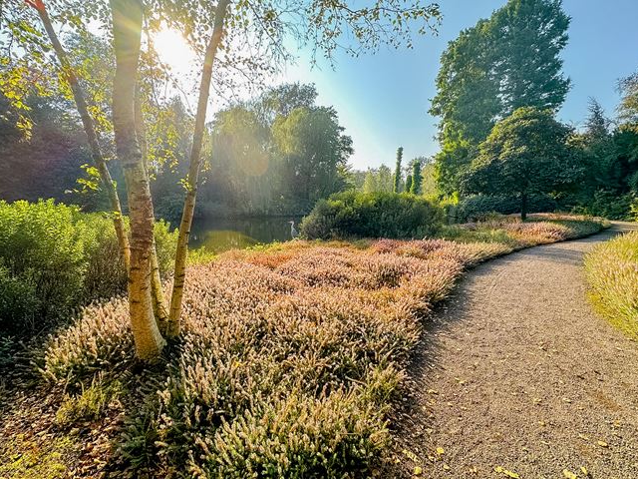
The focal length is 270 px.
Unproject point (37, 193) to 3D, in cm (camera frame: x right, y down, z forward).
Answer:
(-1792, -293, 1663)

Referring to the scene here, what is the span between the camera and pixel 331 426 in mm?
1911

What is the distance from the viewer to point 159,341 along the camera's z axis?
2752 mm

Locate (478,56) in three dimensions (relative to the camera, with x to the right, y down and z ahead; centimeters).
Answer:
(1277, -1475, 2266)

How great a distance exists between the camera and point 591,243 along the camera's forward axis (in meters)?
9.65

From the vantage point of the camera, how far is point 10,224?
124 inches

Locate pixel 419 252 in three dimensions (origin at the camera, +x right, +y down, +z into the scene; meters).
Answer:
(2.57, 0.36, 7.19)

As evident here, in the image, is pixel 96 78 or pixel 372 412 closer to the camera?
pixel 372 412

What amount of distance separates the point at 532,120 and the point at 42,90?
1740 centimetres

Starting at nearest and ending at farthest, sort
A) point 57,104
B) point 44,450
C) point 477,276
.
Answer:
point 44,450
point 477,276
point 57,104

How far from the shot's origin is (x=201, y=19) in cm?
265

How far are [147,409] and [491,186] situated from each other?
16330mm

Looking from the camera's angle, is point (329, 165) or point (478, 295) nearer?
point (478, 295)

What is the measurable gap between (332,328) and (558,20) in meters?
32.1

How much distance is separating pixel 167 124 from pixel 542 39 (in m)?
30.5

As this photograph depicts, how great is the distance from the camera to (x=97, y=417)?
211cm

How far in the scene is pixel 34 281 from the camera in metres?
3.30

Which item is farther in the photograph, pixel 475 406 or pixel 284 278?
pixel 284 278

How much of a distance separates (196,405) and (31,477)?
0.99 meters

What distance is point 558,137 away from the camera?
1352 centimetres

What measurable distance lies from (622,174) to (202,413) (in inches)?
1310

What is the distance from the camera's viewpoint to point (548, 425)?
2.29m

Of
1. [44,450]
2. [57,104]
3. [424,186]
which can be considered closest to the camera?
[44,450]
